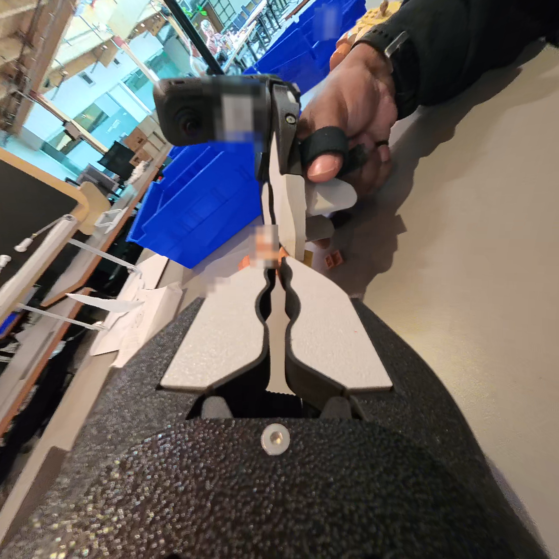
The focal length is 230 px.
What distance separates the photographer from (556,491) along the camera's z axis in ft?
0.318

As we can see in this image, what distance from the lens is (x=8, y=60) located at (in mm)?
4270

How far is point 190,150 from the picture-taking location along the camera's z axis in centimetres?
45.2

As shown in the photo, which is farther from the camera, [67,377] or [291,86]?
[67,377]

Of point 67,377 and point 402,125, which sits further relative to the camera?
point 67,377

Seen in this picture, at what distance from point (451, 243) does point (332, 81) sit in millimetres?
153

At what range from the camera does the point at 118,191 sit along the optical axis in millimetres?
2791

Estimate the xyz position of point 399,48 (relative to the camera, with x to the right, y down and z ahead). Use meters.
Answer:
(0.096, -0.185, 0.188)

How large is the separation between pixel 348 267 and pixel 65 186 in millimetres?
581

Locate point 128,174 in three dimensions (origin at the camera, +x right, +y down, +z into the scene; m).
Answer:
(-1.625, -1.135, 2.529)

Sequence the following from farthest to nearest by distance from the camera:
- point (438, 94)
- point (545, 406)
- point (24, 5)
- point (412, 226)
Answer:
1. point (24, 5)
2. point (438, 94)
3. point (412, 226)
4. point (545, 406)

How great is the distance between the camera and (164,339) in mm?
76

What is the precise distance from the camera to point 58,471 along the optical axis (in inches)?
12.62

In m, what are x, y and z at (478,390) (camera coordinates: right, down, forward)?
(0.107, 0.060, 0.126)

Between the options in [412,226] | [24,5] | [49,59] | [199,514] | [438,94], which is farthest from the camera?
[49,59]

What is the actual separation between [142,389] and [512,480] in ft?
0.521

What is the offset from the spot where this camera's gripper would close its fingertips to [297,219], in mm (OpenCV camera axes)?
(12, -27, 7)

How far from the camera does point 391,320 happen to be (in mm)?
171

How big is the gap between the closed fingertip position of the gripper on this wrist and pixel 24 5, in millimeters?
7325

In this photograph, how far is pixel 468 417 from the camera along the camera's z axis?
123 mm

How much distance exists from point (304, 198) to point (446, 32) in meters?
0.204

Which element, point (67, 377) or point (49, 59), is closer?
point (67, 377)

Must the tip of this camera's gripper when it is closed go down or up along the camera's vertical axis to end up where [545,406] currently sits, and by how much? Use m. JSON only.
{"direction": "down", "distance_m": 0.070}

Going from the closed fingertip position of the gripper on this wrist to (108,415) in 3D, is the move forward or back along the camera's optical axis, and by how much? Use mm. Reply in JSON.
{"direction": "back", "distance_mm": 87}

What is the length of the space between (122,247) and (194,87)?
1.895m

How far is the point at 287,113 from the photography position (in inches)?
6.03

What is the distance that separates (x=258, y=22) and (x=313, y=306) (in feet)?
20.960
